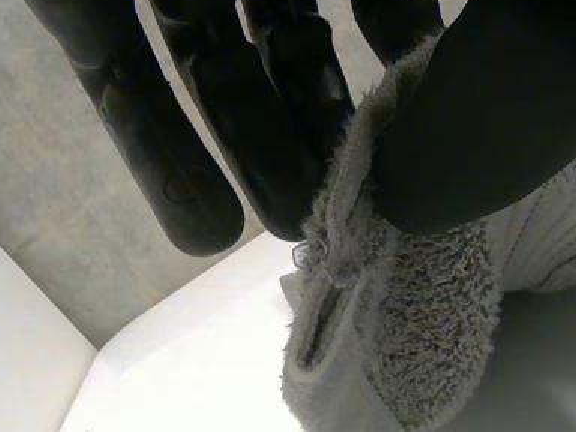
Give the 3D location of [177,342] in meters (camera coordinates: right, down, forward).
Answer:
(-0.098, 0.114, 0.539)

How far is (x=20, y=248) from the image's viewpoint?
2.183 feet

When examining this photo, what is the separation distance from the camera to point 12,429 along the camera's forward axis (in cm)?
48.1

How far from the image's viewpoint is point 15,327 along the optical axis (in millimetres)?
576

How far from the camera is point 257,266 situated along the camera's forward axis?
23.11 inches

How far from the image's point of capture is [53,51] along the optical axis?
62.3 centimetres

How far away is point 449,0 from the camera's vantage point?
25.06 inches

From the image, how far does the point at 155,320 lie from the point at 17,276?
0.146 m

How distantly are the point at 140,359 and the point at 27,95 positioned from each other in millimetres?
291

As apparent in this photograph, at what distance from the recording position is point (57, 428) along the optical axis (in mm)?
525

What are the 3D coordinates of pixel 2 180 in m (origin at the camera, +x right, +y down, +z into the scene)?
(-0.292, -0.035, 0.648)

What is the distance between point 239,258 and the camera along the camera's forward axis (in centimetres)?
64.0

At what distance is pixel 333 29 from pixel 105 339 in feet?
1.391

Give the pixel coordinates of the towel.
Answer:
[405, 317]
